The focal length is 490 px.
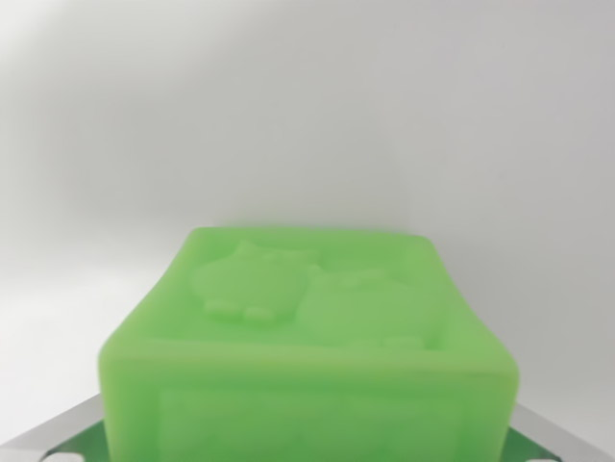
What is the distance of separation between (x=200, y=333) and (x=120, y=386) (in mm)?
12

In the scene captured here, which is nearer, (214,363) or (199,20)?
(214,363)

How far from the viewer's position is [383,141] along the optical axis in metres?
0.109

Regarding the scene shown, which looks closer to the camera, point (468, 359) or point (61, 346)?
point (468, 359)

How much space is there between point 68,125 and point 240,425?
0.254 ft

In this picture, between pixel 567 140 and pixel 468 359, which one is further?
pixel 567 140

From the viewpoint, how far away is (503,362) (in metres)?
0.067

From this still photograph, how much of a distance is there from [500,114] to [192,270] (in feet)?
0.240

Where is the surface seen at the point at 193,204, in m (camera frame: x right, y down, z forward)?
(-0.028, -0.007, 0.113)

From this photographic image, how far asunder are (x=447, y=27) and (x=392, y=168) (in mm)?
31

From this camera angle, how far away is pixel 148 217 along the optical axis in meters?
0.114

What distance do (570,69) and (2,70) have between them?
0.121m

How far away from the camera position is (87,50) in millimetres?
103

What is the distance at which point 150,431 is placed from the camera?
70 millimetres

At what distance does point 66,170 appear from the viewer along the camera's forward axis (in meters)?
0.111

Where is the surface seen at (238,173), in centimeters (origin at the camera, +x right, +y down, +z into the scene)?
(-1.7, -1.3, 11.1)

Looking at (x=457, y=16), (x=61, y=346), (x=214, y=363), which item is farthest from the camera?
(x=61, y=346)

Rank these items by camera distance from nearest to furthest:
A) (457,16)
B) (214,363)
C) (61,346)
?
(214,363), (457,16), (61,346)

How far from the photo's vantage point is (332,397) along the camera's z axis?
67 millimetres

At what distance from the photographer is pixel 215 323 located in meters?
0.074

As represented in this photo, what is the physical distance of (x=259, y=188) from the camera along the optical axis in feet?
0.368

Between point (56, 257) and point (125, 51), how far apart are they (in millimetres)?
52

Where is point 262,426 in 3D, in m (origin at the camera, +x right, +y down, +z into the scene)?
(-0.007, 0.027, 0.069)
